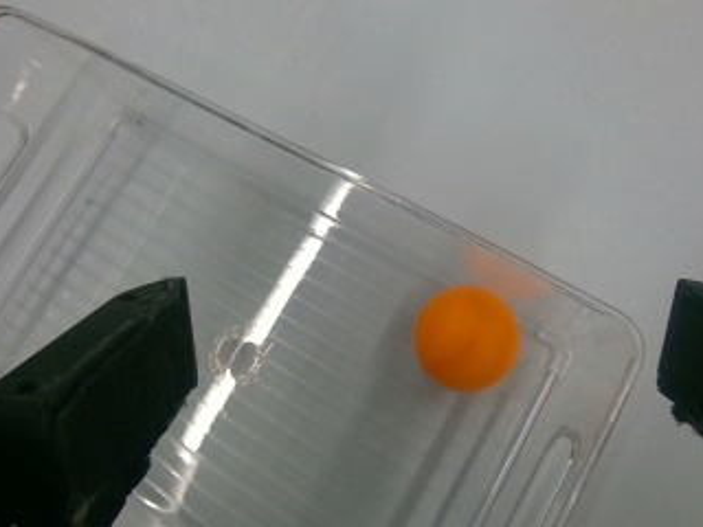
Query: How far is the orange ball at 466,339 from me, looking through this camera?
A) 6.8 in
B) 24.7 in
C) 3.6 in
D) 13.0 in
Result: A
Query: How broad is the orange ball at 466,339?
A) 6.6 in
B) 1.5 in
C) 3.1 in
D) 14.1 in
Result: B
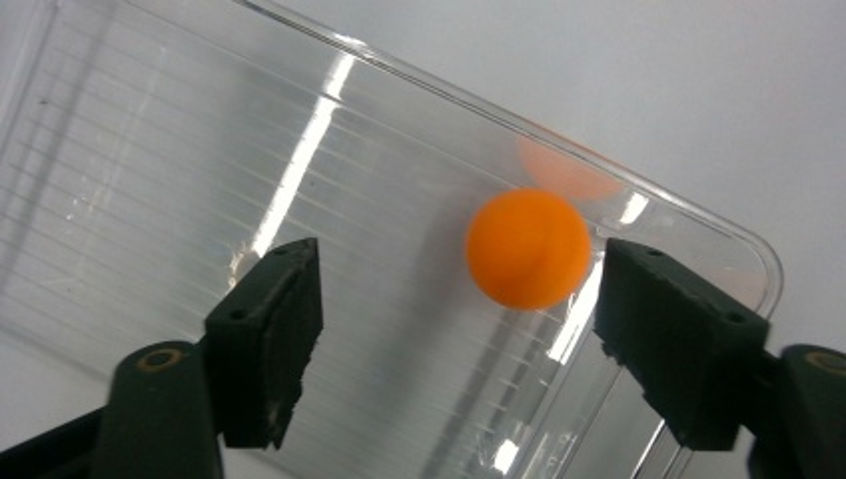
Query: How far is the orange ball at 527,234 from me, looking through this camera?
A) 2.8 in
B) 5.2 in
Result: B
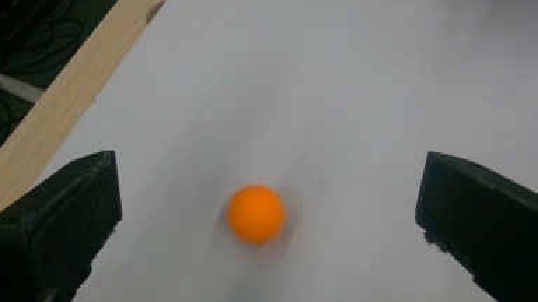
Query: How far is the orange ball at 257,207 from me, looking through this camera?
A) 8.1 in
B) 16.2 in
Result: A
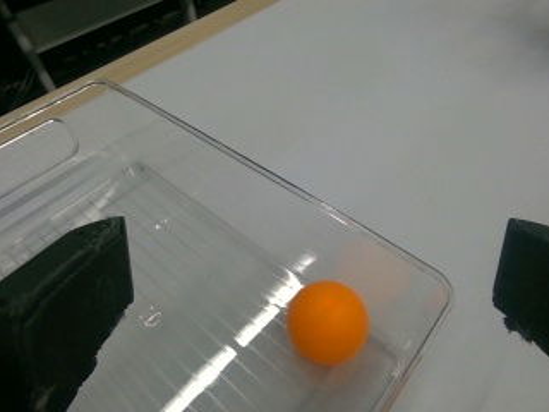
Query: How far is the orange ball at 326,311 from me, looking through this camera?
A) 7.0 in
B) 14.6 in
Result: A
